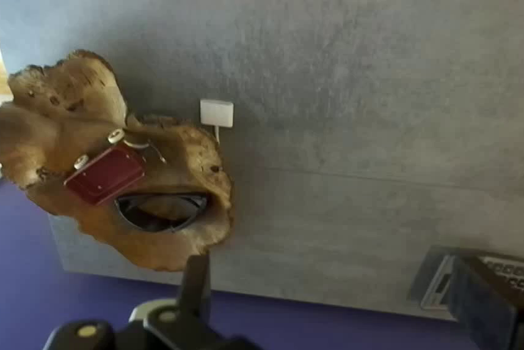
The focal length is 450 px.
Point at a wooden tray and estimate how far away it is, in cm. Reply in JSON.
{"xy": [55, 134], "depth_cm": 53.0}
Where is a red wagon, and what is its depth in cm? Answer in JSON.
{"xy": [106, 177], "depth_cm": 54.3}
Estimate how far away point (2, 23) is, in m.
0.50
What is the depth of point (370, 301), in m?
0.66
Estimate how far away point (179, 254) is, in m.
0.61
